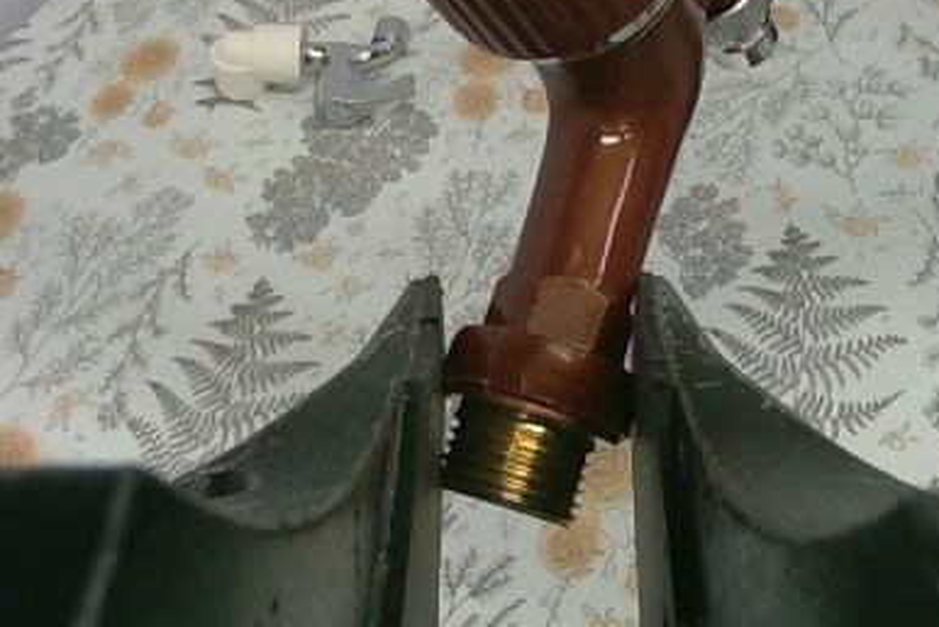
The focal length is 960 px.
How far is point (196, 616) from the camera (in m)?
0.044
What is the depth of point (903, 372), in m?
0.477
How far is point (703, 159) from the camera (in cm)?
56.7
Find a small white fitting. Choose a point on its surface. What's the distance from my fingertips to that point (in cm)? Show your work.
Where the fingertips would meet: pixel (547, 307), depth: about 14.9 cm
Small white fitting: pixel (249, 57), depth: about 60.1 cm
Ahead = object depth - fingertip depth = 60.1 - 14.9 = 45.2 cm
Right of the fingertips: about -19.4 cm
Down from the fingertips: about -9.7 cm
Total distance = sqrt(ahead^2 + right^2 + down^2) = sqrt(45.2^2 + (-19.4)^2 + (-9.7)^2) = 50.1 cm
